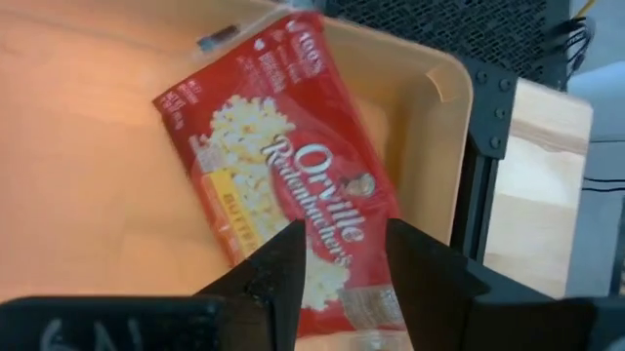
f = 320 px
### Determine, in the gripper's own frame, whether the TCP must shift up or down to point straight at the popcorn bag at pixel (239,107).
up

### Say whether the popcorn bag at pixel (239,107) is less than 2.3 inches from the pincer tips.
no

